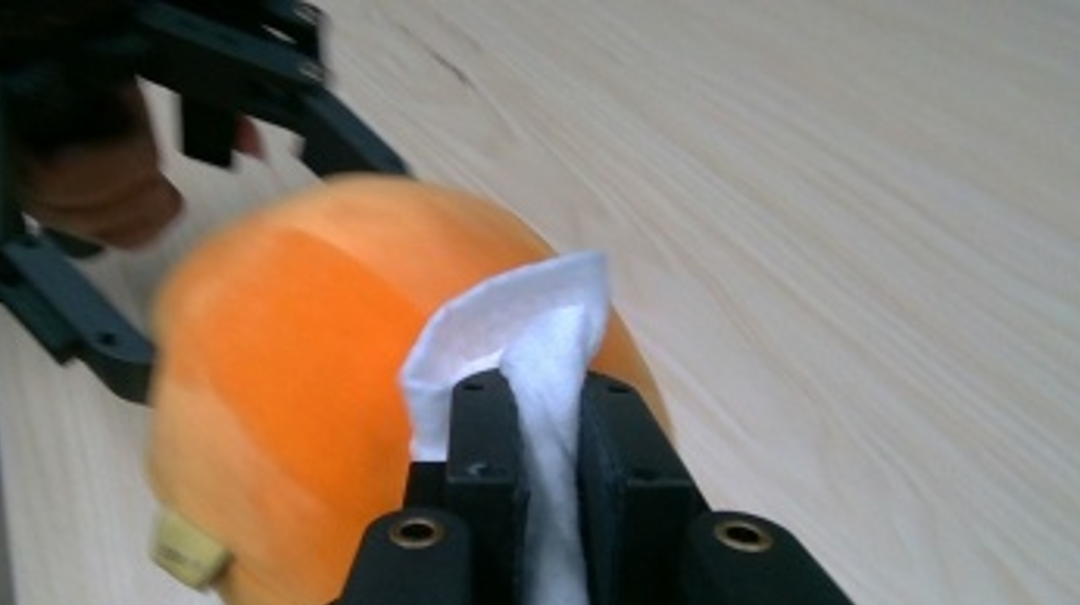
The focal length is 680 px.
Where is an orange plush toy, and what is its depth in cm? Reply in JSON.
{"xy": [298, 304], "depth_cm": 11.6}
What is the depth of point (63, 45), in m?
0.163
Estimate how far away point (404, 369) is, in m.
0.103
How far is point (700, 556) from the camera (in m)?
0.063
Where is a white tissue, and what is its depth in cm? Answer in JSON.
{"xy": [519, 325], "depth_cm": 11.5}
